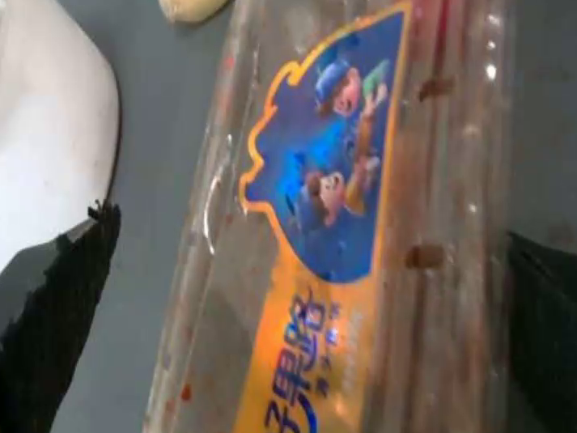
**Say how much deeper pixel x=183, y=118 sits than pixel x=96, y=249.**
11.4cm

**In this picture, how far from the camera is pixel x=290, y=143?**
12.9cm

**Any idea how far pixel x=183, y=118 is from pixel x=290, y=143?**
11.2cm

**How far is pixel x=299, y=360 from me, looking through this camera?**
10.7cm

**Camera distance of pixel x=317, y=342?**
10.6cm

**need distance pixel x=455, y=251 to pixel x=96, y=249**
9.3cm

